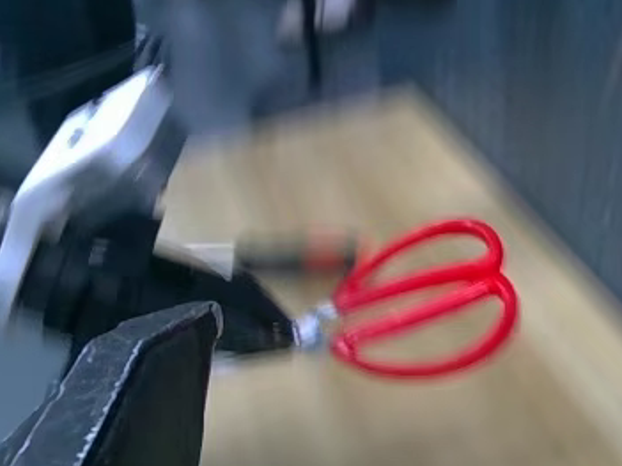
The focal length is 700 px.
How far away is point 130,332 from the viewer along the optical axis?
88mm

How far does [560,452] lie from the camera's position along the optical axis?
0.32 m

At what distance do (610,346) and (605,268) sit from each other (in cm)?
7.3

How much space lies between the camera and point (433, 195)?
19.72 inches

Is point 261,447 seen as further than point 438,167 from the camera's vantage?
No

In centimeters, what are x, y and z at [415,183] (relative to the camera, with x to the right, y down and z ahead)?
(7.9, -3.7, 51.6)

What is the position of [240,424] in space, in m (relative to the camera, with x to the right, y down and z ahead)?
(-0.035, 0.096, 0.353)

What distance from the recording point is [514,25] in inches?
17.98

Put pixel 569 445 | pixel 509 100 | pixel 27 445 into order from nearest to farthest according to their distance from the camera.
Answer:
pixel 27 445, pixel 569 445, pixel 509 100

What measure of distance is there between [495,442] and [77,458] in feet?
0.97

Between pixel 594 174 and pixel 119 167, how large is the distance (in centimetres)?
28.8

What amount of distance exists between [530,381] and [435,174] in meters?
0.21

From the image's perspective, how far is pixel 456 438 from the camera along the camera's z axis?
0.33 metres

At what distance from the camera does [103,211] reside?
26.4 centimetres

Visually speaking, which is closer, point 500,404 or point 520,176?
point 500,404

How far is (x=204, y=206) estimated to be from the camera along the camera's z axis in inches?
20.64

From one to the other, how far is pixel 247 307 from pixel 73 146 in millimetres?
94

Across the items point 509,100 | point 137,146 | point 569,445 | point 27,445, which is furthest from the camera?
point 509,100

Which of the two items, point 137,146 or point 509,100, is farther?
point 509,100

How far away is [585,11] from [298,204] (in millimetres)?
235

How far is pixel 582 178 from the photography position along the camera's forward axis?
0.42m

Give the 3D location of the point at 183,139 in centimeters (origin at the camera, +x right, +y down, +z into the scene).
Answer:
(-4.7, -3.5, 27.0)

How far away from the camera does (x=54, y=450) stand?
6.6 centimetres
